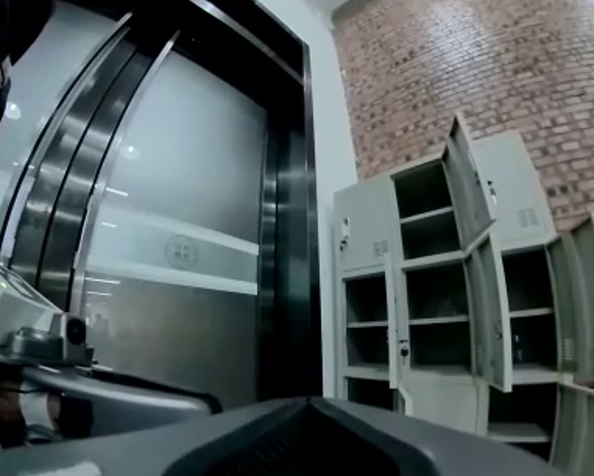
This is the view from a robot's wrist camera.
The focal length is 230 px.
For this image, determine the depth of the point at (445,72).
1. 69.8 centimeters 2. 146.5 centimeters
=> 2. 146.5 centimeters
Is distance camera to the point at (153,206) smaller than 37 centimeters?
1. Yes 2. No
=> 2. No
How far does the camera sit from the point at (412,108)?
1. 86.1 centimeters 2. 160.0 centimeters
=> 2. 160.0 centimeters
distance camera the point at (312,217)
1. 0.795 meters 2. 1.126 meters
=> 2. 1.126 meters
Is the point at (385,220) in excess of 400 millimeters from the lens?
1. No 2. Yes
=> 2. Yes
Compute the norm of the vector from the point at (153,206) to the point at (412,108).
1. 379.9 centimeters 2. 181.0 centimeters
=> 2. 181.0 centimeters
